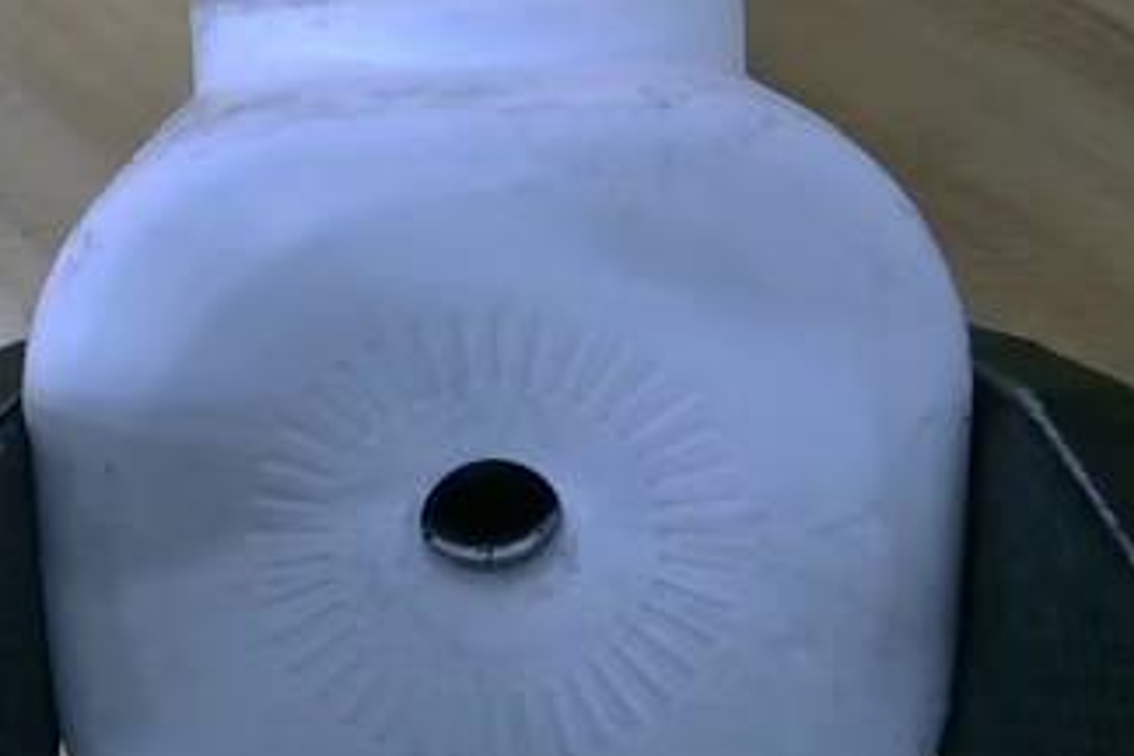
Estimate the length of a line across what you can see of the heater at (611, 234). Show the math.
Physical span: about 5.0 cm
Endpoints: (71, 234), (929, 234)
Apparent span = 929 - 71 = 858 px
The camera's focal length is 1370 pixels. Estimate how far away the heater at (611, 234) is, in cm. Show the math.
Depth = focal length * physical span / apparent span = 1370 * 5.0 / 858 = 8.0 cm
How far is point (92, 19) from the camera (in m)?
0.125
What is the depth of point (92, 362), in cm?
7.8
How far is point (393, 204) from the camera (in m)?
0.076
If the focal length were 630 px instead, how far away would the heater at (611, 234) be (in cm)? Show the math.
Depth = focal length * physical span / apparent span = 630 * 5.0 / 858 = 3.7 cm
